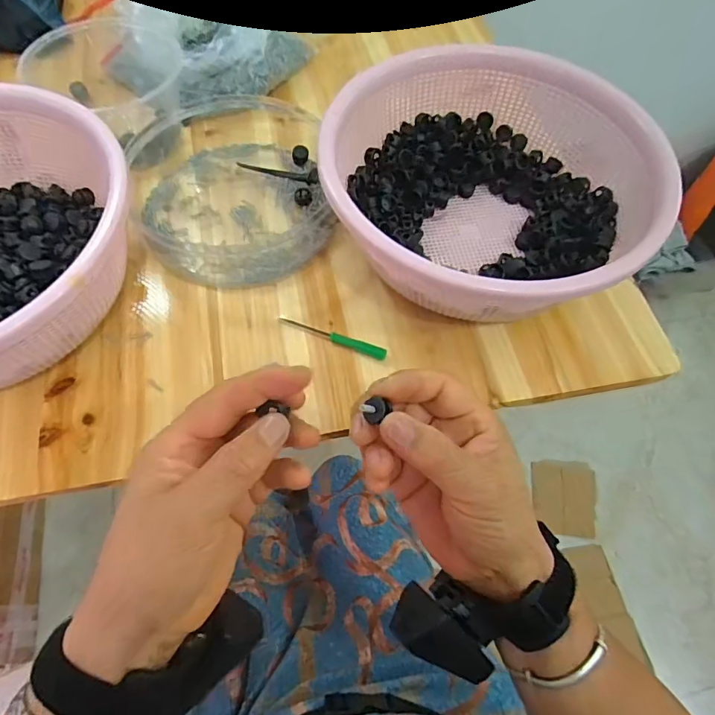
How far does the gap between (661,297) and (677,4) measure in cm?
101.7

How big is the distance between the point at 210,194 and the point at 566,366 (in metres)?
0.382

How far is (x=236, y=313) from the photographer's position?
429 mm

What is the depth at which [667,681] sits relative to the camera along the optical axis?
38.13 inches

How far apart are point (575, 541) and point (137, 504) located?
115.1cm

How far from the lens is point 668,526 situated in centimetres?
115.9

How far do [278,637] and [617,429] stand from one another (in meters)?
1.066

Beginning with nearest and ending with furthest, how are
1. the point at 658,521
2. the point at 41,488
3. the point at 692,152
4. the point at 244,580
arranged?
the point at 41,488 → the point at 244,580 → the point at 658,521 → the point at 692,152

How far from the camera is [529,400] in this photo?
400 mm

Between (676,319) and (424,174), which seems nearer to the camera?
(424,174)

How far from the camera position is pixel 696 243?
1528 millimetres

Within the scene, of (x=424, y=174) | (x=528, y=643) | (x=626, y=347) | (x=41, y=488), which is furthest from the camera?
(x=424, y=174)

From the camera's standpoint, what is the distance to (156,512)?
213 millimetres

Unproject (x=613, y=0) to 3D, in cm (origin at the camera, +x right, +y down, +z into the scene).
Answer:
(95.5, -133.4, 181.3)

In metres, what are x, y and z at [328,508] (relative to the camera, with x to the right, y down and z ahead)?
(-0.037, 0.192, 0.618)

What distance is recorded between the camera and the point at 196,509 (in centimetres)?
21.4

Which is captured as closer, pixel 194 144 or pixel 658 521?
pixel 194 144

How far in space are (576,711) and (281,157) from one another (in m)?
0.527

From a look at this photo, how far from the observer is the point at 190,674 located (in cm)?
24.6

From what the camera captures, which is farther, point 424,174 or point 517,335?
point 424,174

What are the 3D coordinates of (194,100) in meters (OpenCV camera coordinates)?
(-0.178, -0.281, 0.529)

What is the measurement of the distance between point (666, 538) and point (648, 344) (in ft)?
3.148

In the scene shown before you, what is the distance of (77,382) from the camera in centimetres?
39.6
